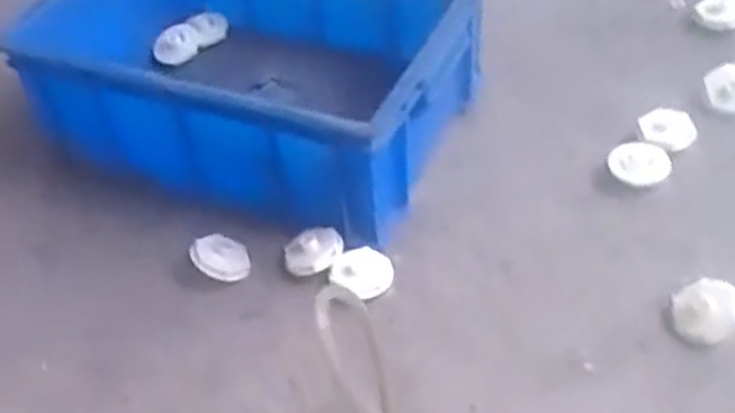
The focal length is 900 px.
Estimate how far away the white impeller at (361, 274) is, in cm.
81.0
